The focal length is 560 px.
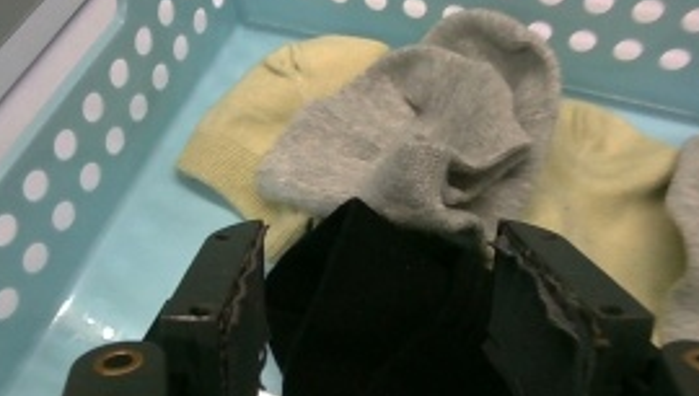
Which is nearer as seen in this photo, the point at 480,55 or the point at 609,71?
the point at 480,55

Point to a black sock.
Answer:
[381, 384]

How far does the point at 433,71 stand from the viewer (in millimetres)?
169

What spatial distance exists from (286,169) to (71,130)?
0.063m

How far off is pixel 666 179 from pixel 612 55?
5.1cm

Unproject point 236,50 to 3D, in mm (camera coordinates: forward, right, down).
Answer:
(230, -46, -60)

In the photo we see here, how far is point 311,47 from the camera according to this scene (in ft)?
0.656

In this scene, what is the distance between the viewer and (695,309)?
149mm

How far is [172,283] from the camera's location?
174 millimetres

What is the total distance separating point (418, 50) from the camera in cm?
17.3

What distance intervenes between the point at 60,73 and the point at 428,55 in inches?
6.05

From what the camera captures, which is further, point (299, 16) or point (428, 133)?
point (299, 16)

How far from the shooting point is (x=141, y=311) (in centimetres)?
16.9

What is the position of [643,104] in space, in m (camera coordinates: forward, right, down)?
(0.206, 0.105, -0.033)

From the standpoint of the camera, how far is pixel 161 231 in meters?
0.184

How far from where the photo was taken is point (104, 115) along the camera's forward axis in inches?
6.84

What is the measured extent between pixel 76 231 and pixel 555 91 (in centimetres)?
14.5

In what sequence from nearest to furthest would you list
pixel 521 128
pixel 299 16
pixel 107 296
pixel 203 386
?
pixel 203 386, pixel 521 128, pixel 107 296, pixel 299 16
